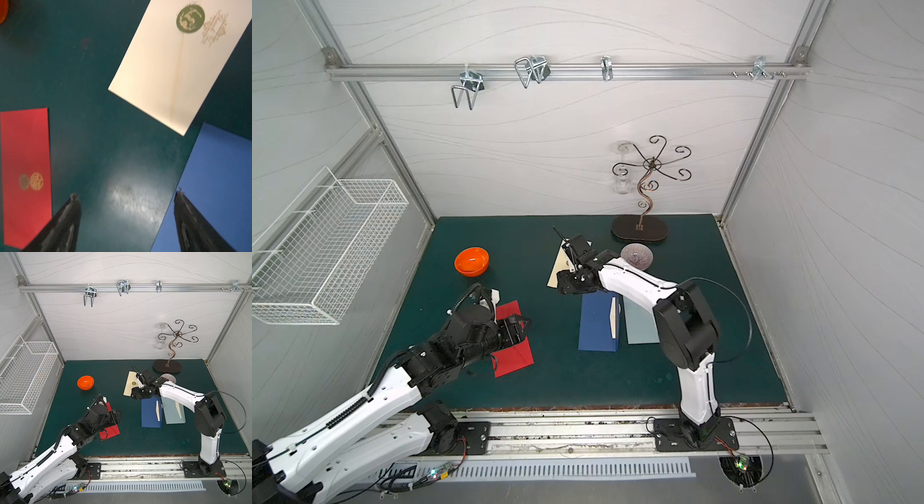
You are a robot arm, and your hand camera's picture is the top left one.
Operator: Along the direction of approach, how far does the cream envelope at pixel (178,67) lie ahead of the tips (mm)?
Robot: 115
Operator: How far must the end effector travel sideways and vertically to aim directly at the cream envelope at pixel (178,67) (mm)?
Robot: right: 61; up: 64
